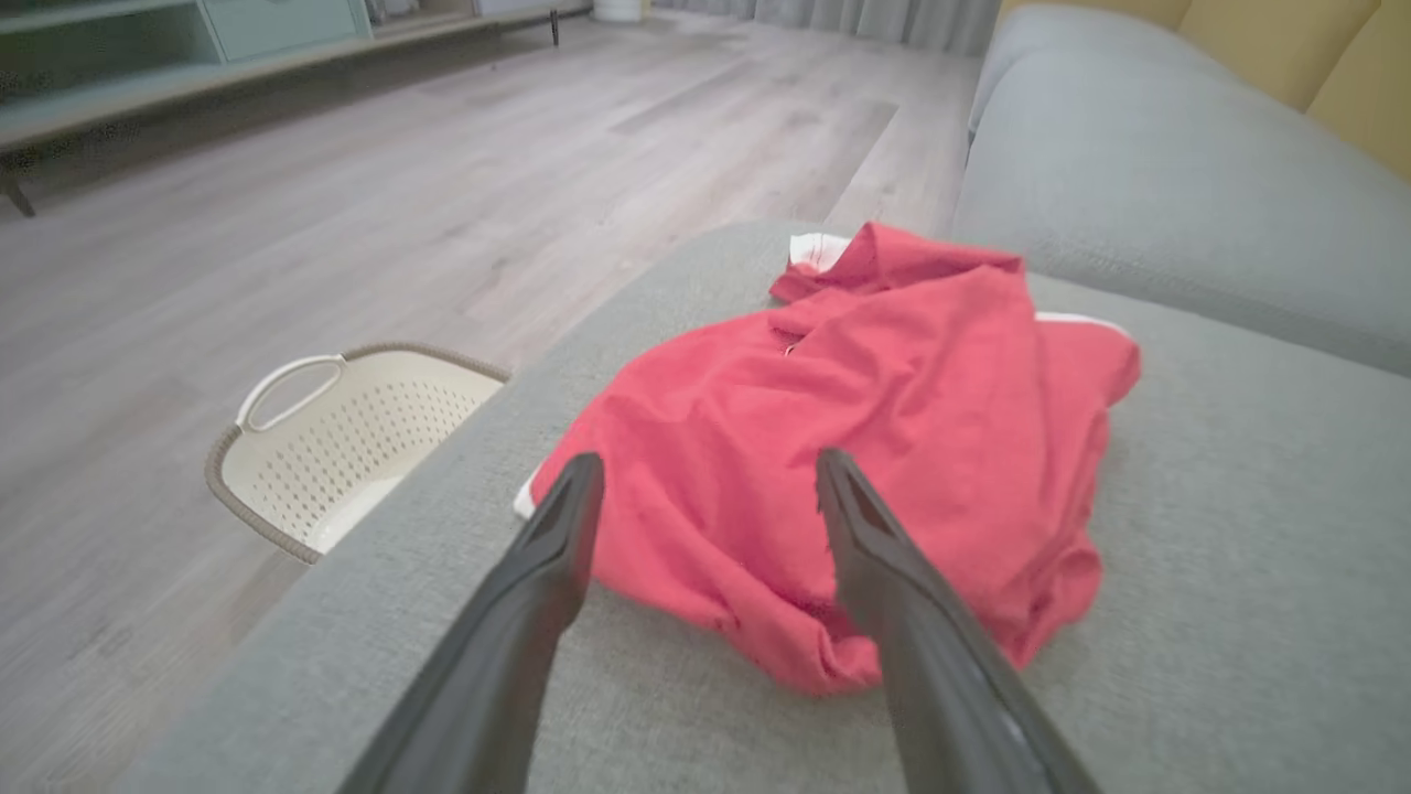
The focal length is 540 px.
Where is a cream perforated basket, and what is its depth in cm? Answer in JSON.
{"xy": [352, 441], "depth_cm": 60.4}
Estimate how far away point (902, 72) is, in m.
2.448
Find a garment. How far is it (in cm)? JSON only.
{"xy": [883, 441], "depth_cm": 16.7}
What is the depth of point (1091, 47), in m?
1.183
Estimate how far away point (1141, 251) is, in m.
0.448
